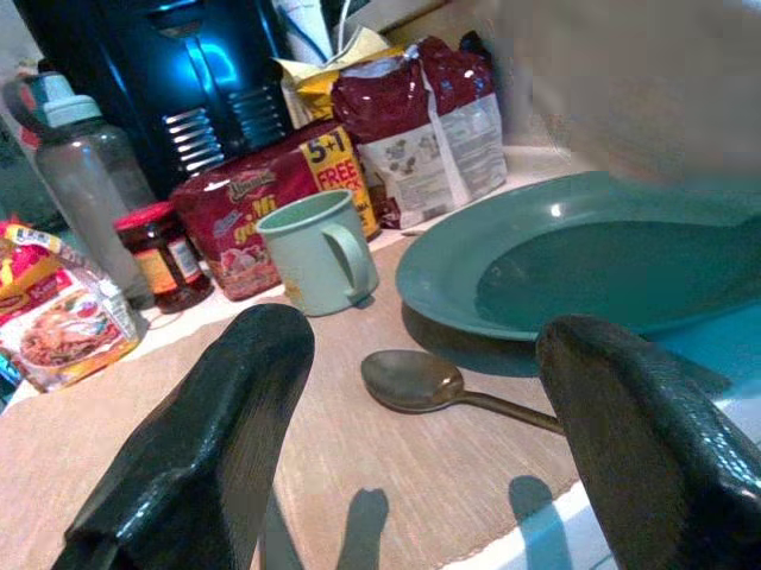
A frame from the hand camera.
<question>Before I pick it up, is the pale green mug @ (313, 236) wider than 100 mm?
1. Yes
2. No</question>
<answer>2</answer>
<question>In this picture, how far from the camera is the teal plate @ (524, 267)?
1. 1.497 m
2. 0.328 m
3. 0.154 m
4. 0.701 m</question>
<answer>2</answer>
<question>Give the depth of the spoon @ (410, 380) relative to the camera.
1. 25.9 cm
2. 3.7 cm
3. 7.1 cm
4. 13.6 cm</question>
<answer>1</answer>
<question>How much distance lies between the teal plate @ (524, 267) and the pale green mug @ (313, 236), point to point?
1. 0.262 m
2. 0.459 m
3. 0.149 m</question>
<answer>3</answer>
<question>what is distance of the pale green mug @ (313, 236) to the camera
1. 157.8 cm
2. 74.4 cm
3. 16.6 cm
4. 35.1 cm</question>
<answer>4</answer>
